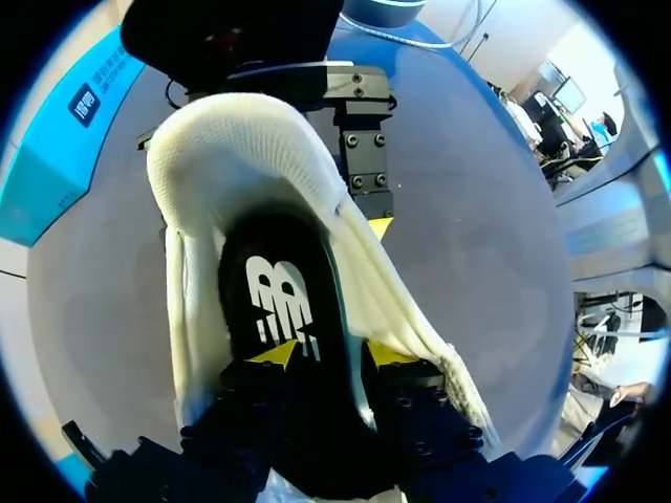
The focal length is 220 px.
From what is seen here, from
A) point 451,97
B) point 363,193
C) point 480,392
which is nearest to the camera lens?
point 363,193

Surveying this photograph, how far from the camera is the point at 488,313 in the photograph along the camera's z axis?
160 millimetres

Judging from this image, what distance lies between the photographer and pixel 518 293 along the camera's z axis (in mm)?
169

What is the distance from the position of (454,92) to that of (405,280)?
28.3cm

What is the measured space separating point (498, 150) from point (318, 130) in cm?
23.1

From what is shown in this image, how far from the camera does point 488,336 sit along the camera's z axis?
0.514 feet

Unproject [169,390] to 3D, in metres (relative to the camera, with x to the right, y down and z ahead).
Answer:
(-0.133, 0.108, 0.118)

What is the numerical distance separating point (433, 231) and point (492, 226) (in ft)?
0.253

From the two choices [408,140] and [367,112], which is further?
[408,140]

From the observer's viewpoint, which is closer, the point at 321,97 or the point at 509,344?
the point at 321,97

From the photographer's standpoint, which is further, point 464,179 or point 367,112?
point 464,179

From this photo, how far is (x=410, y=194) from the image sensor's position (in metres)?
0.169

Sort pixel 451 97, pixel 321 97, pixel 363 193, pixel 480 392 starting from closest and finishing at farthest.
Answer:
pixel 321 97 < pixel 363 193 < pixel 480 392 < pixel 451 97

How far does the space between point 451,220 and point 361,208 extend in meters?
0.114

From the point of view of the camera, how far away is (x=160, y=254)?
0.137 meters

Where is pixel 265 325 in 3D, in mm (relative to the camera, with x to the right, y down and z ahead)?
(-33, 34, 103)

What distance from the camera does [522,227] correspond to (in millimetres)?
185

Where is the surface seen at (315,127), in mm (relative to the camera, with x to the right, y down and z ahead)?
(-16, -114, 171)

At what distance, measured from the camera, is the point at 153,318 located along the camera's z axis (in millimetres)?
127

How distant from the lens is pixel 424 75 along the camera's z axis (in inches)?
8.34

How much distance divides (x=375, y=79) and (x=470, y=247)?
0.156 meters

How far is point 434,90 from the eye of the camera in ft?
0.678
